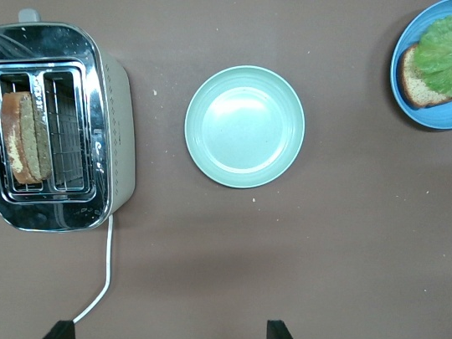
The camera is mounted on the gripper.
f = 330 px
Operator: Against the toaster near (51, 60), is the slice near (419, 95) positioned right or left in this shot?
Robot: Right
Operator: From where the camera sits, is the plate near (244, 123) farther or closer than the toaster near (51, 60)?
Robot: Farther
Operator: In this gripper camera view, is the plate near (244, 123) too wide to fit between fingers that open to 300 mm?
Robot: No
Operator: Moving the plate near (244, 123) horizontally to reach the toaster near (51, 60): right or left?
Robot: Left
